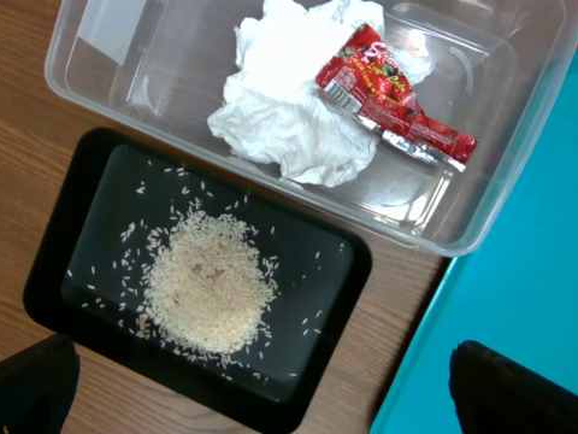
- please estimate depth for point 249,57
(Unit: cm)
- Roughly 32.8 cm from the viewpoint.
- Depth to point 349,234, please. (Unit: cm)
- It's 35.4 cm away.
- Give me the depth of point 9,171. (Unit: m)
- I'd say 0.377 m.
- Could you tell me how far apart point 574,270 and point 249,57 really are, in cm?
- approx 33.0 cm
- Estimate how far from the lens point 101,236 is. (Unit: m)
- I'd estimate 0.371 m.
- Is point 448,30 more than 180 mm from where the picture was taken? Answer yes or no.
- yes
